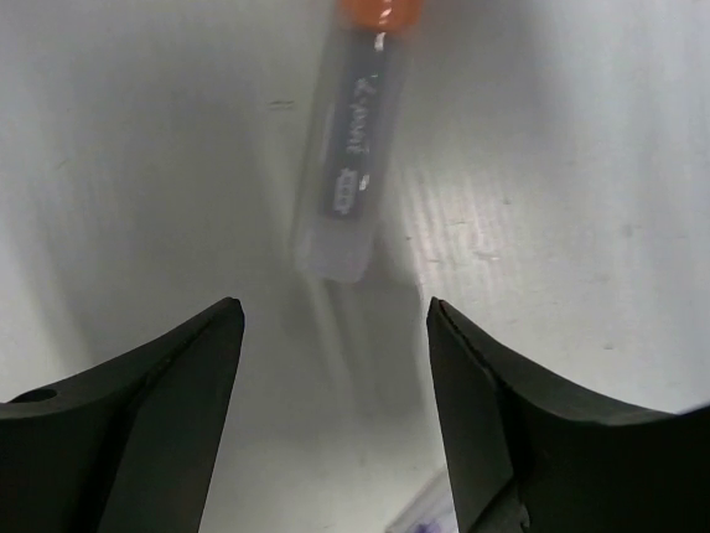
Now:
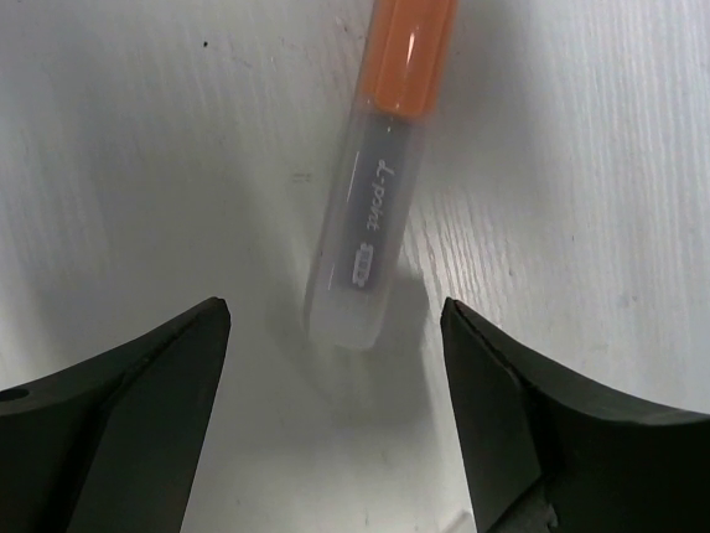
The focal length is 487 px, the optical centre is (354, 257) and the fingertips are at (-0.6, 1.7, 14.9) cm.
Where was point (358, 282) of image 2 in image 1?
[340, 209]
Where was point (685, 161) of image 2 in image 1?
[695, 77]
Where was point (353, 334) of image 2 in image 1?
[340, 265]
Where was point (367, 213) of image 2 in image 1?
[347, 136]
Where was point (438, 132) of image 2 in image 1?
[423, 47]
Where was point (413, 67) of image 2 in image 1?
out of view
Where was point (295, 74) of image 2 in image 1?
out of view
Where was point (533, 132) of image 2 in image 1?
[527, 47]
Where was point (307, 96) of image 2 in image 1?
[284, 13]
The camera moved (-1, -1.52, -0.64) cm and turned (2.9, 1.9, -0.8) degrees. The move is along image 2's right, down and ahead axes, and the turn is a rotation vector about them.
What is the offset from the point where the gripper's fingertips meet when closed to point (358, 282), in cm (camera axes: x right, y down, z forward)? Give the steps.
Same point in image 1: (340, 209)
Lens distortion: small
Without the rotation = (340, 209) rotated by (-2.9, -1.9, 0.8) degrees = (324, 233)
Disparity in y = 233 - 282 = -49 px
Pixels from centre = 233 - 257 = -24 px
Depth = (focal length · move down - pixels from centre · move ahead) / disparity = (487 · (-1.52) - (-24) · (-0.64)) / (-49) = (-740.24 - 15.36) / (-49) = -755.6 / (-49) = 15.4 cm
Right of the camera = (x - centre x) · depth / focal length = (358 - 354) · 15.4 / 487 = 0.1 cm
Down from the camera = (y - centre y) · depth / focal length = (282 - 257) · 15.4 / 487 = 0.8 cm
From the fingertips = (right, down, depth) - fingertips = (0.1, 0.8, 15.4) - (-0.6, 1.7, 14.9) = (0.7, -0.9, 0.5) cm
Between the fingers? maybe
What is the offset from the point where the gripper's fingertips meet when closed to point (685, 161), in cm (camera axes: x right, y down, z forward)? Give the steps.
Same point in image 1: (695, 77)
Lens distortion: small
Without the rotation = (695, 77) rotated by (-2.9, -1.9, 0.8) degrees = (668, 113)
Disparity in y = 113 - 161 = -48 px
Pixels from centre = 113 - 257 = -144 px
Depth = (focal length · move down - pixels from centre · move ahead) / disparity = (487 · (-1.52) - (-144) · (-0.64)) / (-48) = (-740.24 - 92.16) / (-48) = -832.4 / (-48) = 17.3 cm
Right of the camera ≈ 11.9 cm
Down from the camera ≈ -3.5 cm
From the fingertips = (right, down, depth) - fingertips = (11.9, -3.5, 17.3) - (-0.6, 1.7, 14.9) = (12.5, -5.2, 2.4) cm
Between the fingers? no
